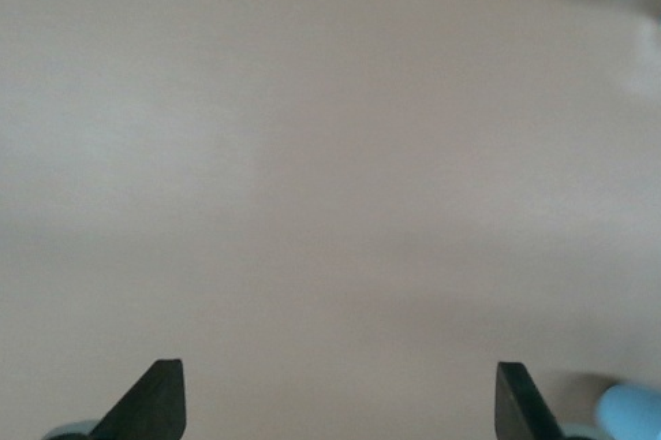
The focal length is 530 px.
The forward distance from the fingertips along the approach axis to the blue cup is 10.5 inches.
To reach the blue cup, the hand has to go right.
